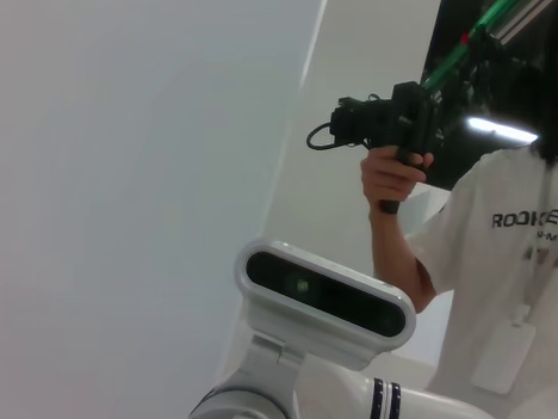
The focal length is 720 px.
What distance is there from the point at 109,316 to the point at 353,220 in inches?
49.35

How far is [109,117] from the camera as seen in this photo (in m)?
0.788

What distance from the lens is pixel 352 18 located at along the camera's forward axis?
6.727 feet

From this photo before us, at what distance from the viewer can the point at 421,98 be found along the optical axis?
83.6 centimetres

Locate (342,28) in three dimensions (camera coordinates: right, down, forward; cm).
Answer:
(18.0, -51.3, 204.3)

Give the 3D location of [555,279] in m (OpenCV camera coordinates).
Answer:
(0.333, 0.085, 0.890)

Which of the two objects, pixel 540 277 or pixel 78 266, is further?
pixel 540 277

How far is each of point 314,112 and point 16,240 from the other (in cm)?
132.5

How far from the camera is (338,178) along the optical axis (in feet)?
6.477

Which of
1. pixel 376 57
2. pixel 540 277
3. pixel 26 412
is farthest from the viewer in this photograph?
pixel 376 57

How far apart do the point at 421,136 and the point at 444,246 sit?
23.7cm

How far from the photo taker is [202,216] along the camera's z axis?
0.786 metres

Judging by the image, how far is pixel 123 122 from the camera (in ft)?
2.590

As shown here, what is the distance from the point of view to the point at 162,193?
78.4cm

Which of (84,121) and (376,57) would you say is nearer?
(84,121)

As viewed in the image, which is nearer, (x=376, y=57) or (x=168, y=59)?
(x=168, y=59)

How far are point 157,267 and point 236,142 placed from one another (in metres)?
0.161

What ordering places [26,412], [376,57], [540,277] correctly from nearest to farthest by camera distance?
1. [26,412]
2. [540,277]
3. [376,57]

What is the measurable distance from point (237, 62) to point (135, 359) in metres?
0.342

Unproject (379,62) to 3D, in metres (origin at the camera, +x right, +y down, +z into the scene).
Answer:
(0.284, -0.414, 2.040)

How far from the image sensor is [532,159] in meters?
0.983

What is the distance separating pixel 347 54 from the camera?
2.033 m
